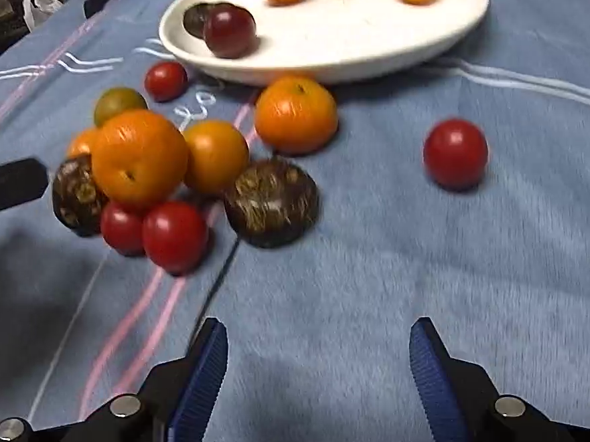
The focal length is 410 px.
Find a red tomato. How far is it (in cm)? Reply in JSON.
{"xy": [457, 149], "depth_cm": 17.0}
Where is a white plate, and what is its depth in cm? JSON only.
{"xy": [363, 34], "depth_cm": 27.9}
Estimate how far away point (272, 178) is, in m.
0.182
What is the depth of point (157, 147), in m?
0.160
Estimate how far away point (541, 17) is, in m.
0.285
